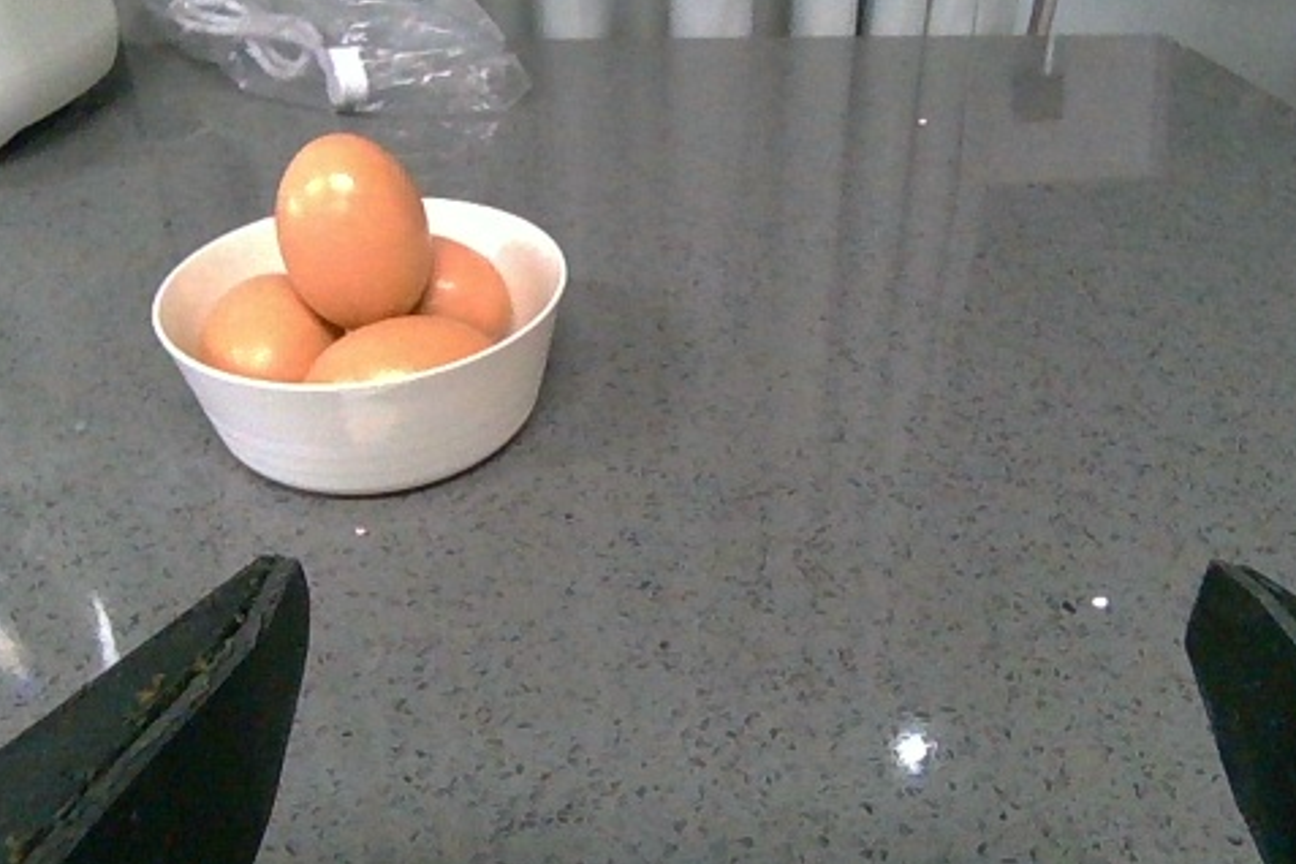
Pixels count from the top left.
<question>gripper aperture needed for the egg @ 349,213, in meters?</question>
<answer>0.041 m</answer>
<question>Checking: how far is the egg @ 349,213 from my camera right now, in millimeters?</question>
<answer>301 mm</answer>
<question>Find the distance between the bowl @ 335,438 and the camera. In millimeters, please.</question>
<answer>288 mm</answer>
